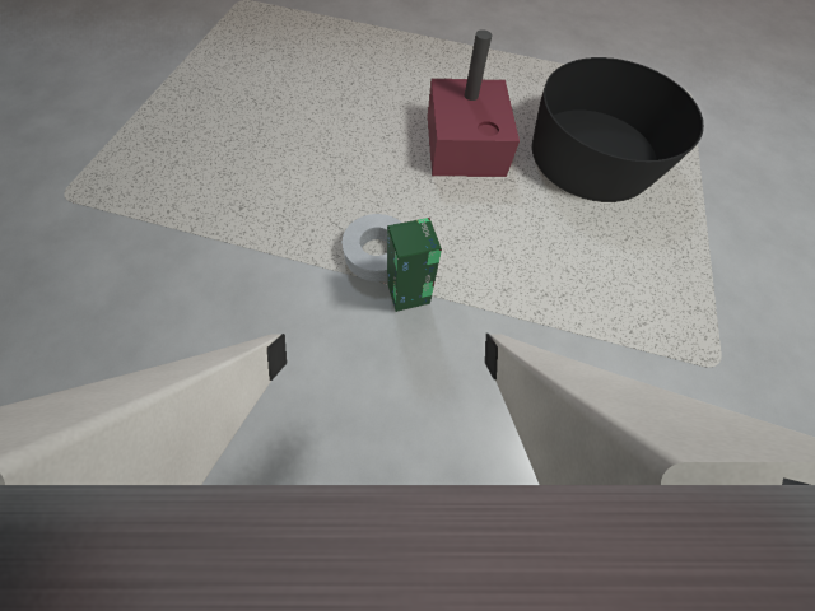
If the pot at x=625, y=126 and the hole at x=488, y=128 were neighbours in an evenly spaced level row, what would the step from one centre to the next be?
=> ~136 mm.
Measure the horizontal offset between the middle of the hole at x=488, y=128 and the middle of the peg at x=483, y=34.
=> ~52 mm.
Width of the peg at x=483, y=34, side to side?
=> ~15 mm.
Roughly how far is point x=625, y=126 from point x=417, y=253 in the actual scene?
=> ~363 mm.
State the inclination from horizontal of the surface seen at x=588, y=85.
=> ~82°.
